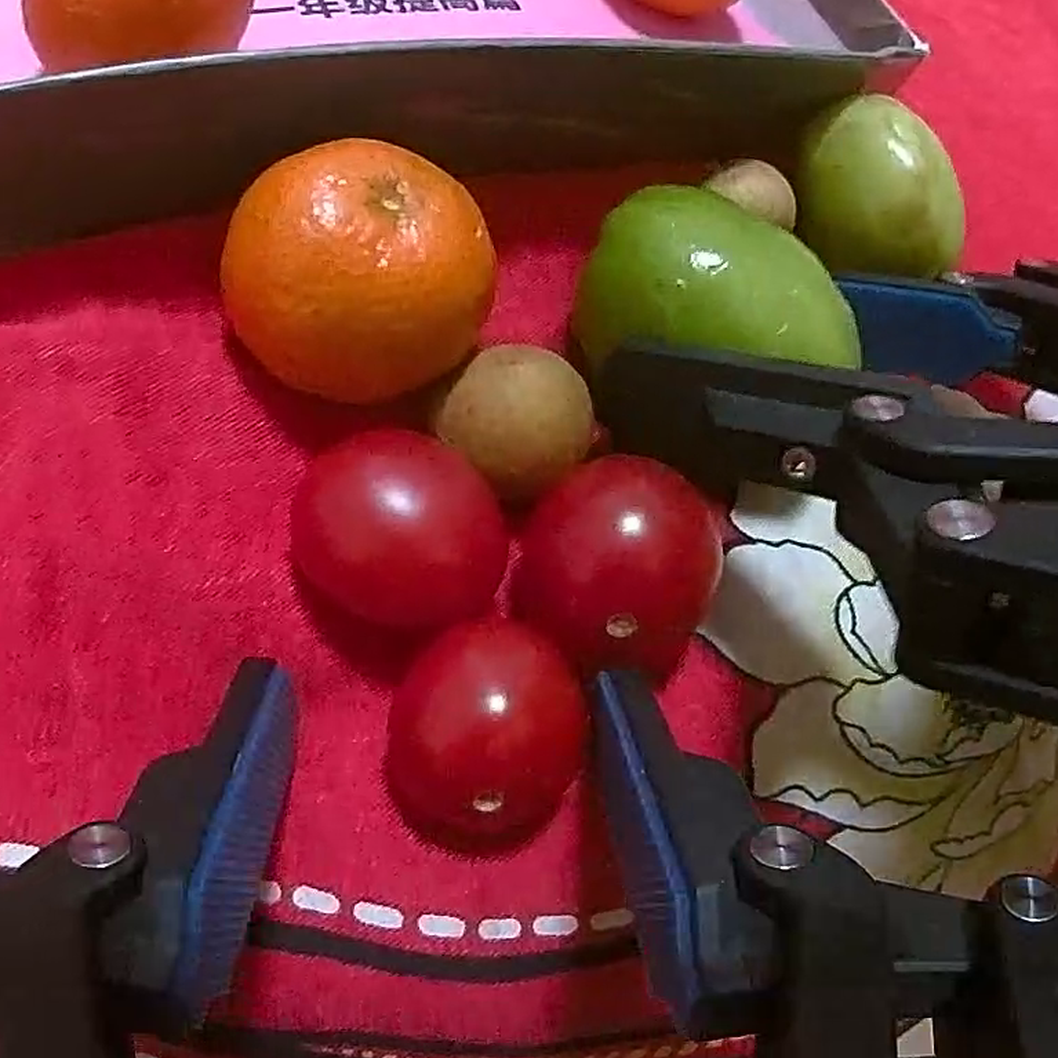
Q1. What's the actual width across the bigger orange @ [356, 251], in centimeters?
A1. ~3.9 centimetres

Q2. Can I get the width of the small red tomato @ [395, 524], in centimeters?
A2. ~3.0 centimetres

Q3. Next, the distance between the small red tomato @ [395, 524] and the bigger orange @ [356, 251]. Answer in centimeters.
A3. ~3.7 centimetres

